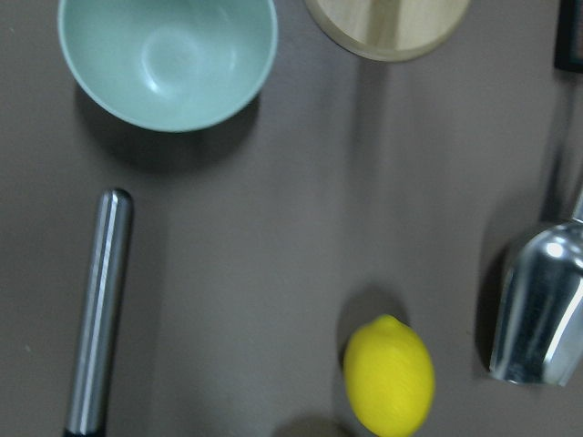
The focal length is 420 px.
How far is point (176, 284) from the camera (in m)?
0.325
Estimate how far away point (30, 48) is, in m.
0.308
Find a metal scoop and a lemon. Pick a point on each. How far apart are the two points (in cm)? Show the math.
Metal scoop: at (539, 328), depth ≈ 34.2 cm
Lemon: at (389, 380), depth ≈ 28.8 cm
Gap in the image plane ≈ 13.6 cm
Depth gap = 34.2 - 28.8 = 5.4 cm
Total distance = √(gap in the image plane² + depth gap²) = √(13.6² + 5.4²) = 14.6 cm
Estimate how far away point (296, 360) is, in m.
0.340
